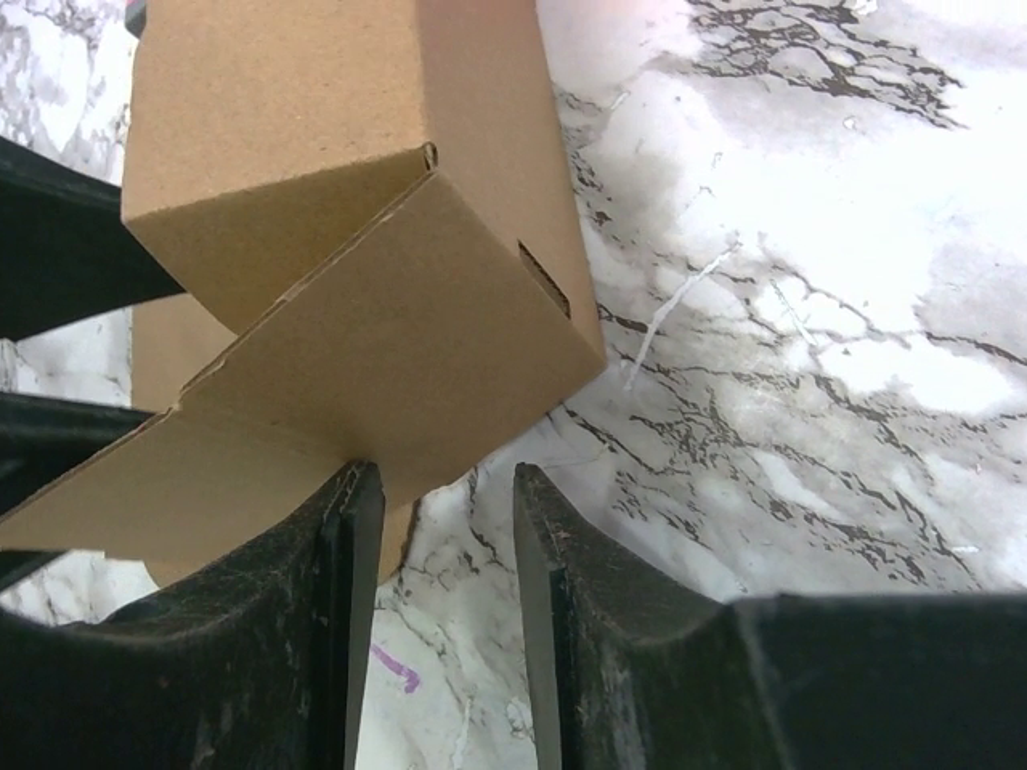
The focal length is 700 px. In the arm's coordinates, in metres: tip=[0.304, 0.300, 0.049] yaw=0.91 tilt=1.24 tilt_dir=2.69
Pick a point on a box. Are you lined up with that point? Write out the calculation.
Box: at (349, 196)
Going straight down, the gripper lands at: (445, 477)
Gap right in the image: about 0.021 m, ignoring height (the point only appears left of the landing spot because of the viewpoint)
Gap up in the image: about 0.028 m
Image right, in the arm's axes = (cos(yaw), sin(yaw)) = (cos(0.91), sin(0.91)) = (0.614, 0.790)
Image up, in the arm's axes = (-sin(yaw), cos(yaw)) = (-0.790, 0.614)
Move = gap right * image right + gap up * image up = 0.021 * (0.614, 0.790) + 0.028 * (-0.790, 0.614) = (-0.009, 0.034) m
New position = tip + move = (0.304, 0.300) + (-0.009, 0.034) = (0.295, 0.334) m
Distance to move = sqrt((-0.009)^2 + 0.034^2) = 0.035 m
Lined up (within 0.02 m)? 0.035 >= 0.02, so no
